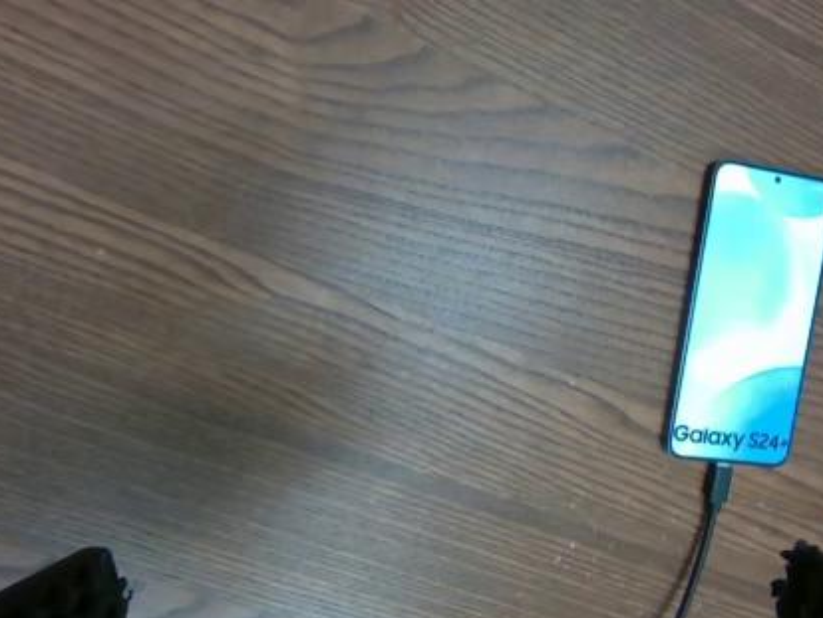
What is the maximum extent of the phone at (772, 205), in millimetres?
roughly 156 millimetres

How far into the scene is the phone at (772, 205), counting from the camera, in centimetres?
roughly 33.6 centimetres

